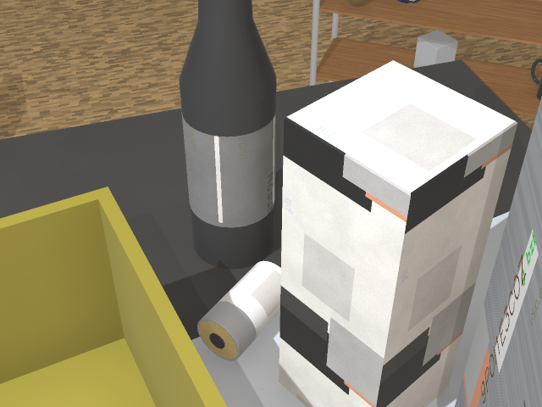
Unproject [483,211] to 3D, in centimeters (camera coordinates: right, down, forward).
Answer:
(10.0, 0.4, 36.0)

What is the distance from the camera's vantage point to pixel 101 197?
1.354 feet

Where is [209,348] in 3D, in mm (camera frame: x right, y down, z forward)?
(-39, 92, 481)

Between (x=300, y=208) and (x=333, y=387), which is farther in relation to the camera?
(x=333, y=387)

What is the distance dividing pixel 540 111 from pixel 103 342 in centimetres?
31.6

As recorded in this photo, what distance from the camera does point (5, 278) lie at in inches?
16.34

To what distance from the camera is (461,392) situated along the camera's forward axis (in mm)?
381

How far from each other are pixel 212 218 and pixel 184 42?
2134 millimetres

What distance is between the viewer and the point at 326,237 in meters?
0.355

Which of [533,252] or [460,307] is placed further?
[460,307]

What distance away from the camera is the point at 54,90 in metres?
2.334

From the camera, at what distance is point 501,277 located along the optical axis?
1.025 ft

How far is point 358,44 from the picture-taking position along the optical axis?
2152 millimetres

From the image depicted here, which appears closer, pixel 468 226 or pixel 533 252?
pixel 533 252

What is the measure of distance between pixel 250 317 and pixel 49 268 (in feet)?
0.404

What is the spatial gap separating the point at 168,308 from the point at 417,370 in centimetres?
14.3

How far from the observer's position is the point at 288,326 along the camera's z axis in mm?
423

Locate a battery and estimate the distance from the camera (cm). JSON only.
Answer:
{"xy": [242, 312], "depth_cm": 46.6}
